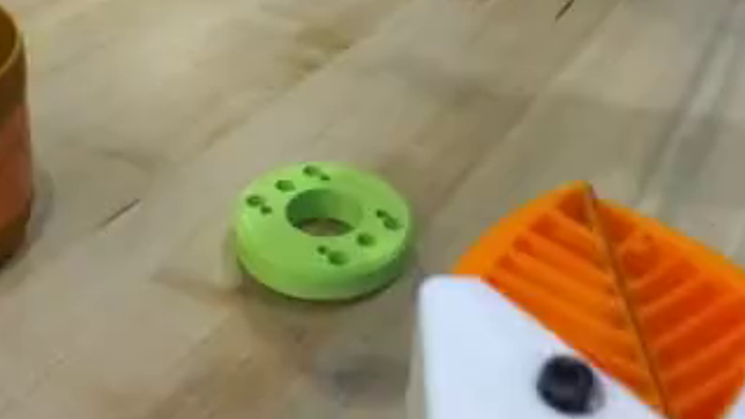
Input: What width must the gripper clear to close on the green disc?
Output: To grasp the green disc, the gripper must open about 84 millimetres.
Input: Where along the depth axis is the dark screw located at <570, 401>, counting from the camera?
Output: Seen from the camera, the dark screw located at <570, 401> lies at a depth of 107 millimetres.
